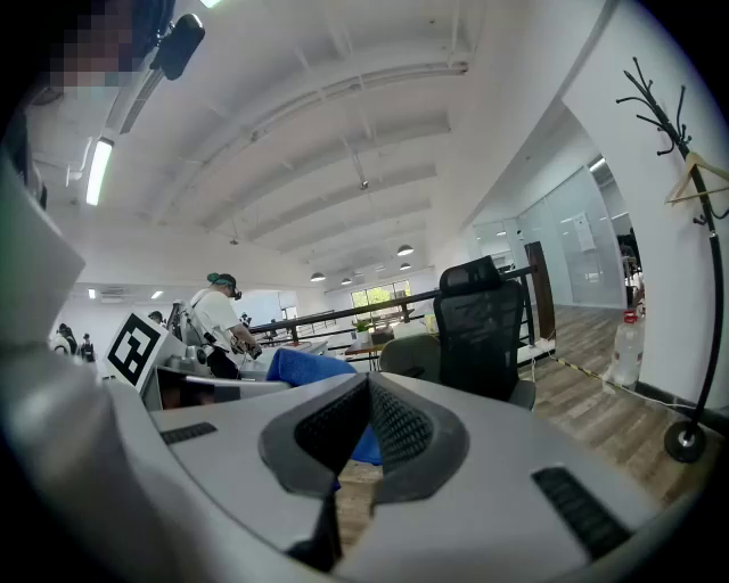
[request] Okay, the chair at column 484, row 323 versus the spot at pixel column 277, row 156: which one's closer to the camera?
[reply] The chair at column 484, row 323
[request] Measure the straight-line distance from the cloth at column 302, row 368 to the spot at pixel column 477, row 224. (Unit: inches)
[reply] 200.0 in
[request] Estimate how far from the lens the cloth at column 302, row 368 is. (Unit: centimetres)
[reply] 16.0 cm
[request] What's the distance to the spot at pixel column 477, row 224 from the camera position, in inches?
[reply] 155.7 in
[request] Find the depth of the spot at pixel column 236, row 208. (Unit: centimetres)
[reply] 294.8 cm
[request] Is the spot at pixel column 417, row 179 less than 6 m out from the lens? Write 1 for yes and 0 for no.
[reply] 1
